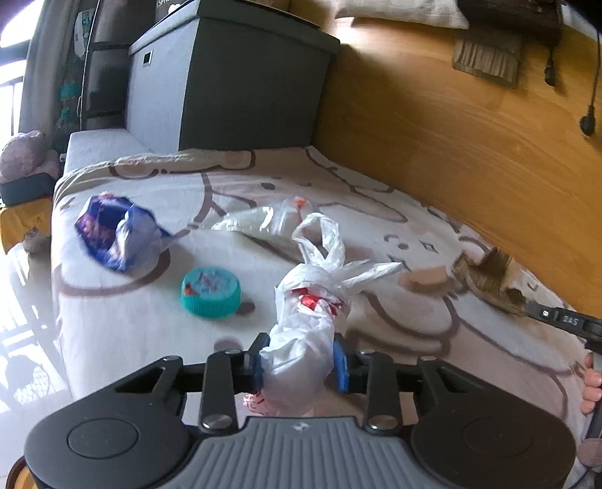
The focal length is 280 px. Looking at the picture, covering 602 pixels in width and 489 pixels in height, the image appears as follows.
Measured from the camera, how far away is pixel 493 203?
43.3cm

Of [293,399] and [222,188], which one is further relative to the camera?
[222,188]

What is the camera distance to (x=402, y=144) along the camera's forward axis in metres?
0.531

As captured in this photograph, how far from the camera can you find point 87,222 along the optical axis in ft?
0.757

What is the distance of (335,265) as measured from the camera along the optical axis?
0.204 metres

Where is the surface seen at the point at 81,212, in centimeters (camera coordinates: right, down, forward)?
(-24.1, -6.8, 23.5)

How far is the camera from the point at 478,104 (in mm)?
382

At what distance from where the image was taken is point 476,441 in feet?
0.152

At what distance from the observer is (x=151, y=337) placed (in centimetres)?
17.4

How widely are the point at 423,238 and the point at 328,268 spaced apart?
29.4 cm

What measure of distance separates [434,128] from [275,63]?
35.7 centimetres

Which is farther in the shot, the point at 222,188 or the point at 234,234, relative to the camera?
the point at 222,188

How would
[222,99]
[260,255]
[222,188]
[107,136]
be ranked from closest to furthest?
[260,255] → [222,188] → [222,99] → [107,136]

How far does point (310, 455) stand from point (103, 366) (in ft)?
0.528

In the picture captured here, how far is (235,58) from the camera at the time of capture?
411 millimetres

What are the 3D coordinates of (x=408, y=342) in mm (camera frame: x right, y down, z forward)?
(95, 60, 229)

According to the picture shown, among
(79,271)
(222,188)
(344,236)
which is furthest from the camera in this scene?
(222,188)

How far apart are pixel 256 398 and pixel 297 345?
0.030 m

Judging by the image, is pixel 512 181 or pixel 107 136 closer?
pixel 512 181

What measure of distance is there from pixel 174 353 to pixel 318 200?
1.176 ft

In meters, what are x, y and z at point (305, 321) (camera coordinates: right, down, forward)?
(0.002, 0.024, 0.142)

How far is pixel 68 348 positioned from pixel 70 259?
11.1 cm

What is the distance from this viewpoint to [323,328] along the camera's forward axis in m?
0.137
